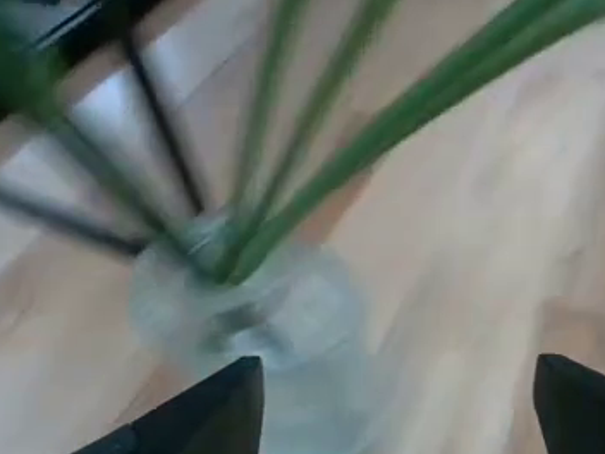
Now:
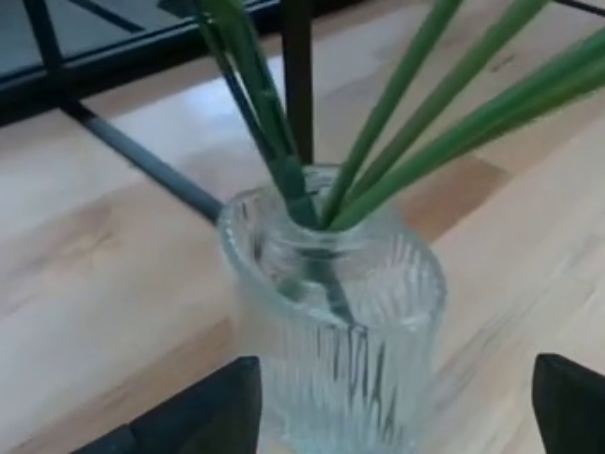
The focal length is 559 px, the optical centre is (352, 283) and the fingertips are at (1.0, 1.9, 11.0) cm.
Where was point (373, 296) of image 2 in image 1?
[300, 321]
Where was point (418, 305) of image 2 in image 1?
[344, 324]
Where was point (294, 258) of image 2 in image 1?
[208, 325]
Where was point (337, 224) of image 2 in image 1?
[235, 275]
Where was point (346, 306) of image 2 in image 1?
[278, 337]
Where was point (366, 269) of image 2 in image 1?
[284, 299]
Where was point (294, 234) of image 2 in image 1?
[200, 304]
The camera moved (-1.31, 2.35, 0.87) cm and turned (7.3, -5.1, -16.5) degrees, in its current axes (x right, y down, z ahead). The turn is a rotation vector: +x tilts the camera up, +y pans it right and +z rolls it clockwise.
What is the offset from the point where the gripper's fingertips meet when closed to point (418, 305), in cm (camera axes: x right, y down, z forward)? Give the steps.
In image 1: (344, 324)
Lens distortion: small
Corrected for the turn = (344, 324) rotated by (-7.3, 5.1, 16.5) degrees = (372, 399)
Shift in y = 399 - 305 = 94 px
Pixels from centre = 399 - 283 = 116 px
Depth = (focal length * move down - pixels from centre * move ahead) / shift = (559 * 2.35 - 116 * 0.87) / 94 = (1313.65 - 100.92) / 94 = 1212.73 / 94 = 12.9 cm
Right of the camera = (x - centre x) * depth / focal length = (418 - 352) * 12.9 / 559 = 1.5 cm
Down from the camera = (y - centre y) * depth / focal length = (305 - 283) * 12.9 / 559 = 0.5 cm
From the fingertips = (right, down, depth) - fingertips = (1.5, 0.5, 12.9) - (1.0, 1.9, 11.0) = (0.5, -1.4, 1.9) cm
Between the fingers? no
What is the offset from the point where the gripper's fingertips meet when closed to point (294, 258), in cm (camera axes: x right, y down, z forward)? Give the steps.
In image 1: (208, 325)
Lens distortion: small
Corrected for the turn = (208, 325) rotated by (-7.3, 5.1, 16.5) degrees = (242, 360)
Shift in y = 360 - 258 = 102 px
Pixels from centre = 360 - 283 = 77 px
Depth = (focal length * move down - pixels from centre * move ahead) / shift = (559 * 2.35 - 77 * 0.87) / 102 = (1313.65 - 66.99) / 102 = 1246.66 / 102 = 12.2 cm
Right of the camera = (x - centre x) * depth / focal length = (294 - 352) * 12.2 / 559 = -1.3 cm
Down from the camera = (y - centre y) * depth / focal length = (258 - 283) * 12.2 / 559 = -0.5 cm
From the fingertips = (right, down, depth) - fingertips = (-1.3, -0.5, 12.2) - (1.0, 1.9, 11.0) = (-2.3, -2.4, 1.2) cm
Between the fingers? no
